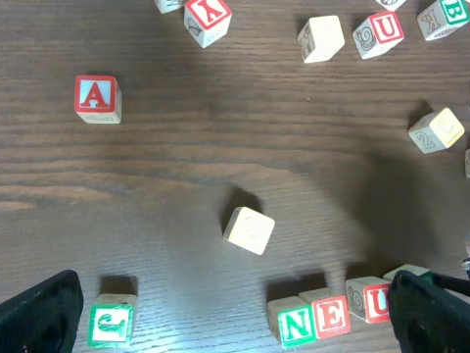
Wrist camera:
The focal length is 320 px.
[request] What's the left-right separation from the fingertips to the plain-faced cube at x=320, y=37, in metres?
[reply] 0.081 meters right
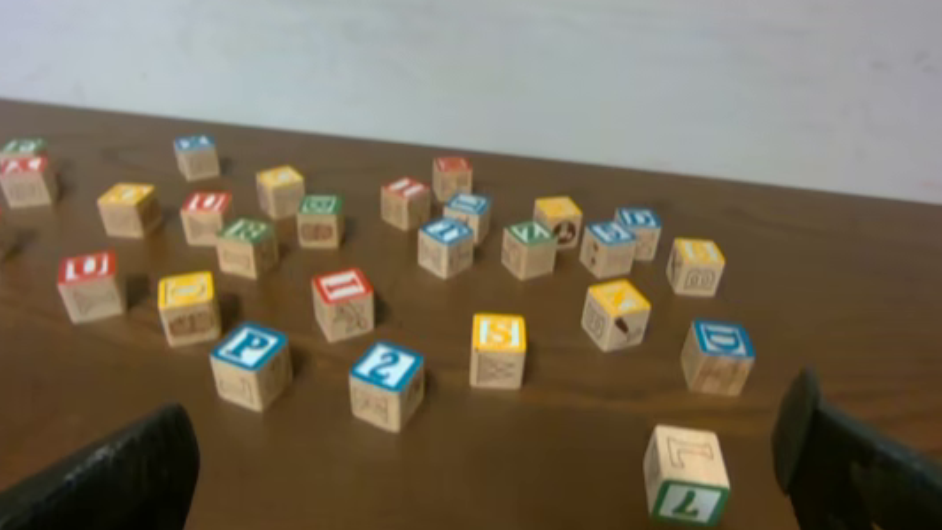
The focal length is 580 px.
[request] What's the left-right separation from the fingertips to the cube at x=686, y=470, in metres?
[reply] 0.091 meters right
